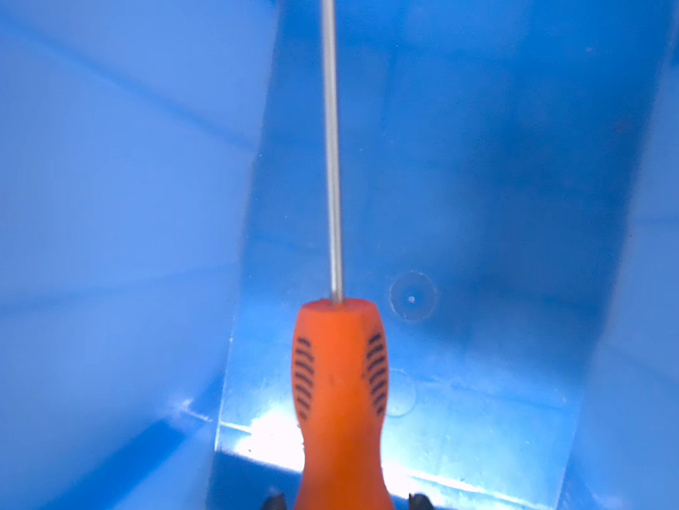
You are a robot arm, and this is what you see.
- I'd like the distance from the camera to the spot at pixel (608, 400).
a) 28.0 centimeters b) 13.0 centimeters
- b) 13.0 centimeters
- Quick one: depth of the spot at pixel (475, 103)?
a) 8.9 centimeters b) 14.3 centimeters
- b) 14.3 centimeters
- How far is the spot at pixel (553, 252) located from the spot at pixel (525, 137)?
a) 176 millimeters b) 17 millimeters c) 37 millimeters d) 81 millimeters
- c) 37 millimeters
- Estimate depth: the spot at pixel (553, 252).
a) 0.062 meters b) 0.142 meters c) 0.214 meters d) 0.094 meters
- b) 0.142 meters
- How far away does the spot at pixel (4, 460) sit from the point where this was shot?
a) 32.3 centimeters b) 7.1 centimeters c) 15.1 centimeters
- b) 7.1 centimeters
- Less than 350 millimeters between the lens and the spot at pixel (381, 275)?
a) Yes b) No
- a) Yes
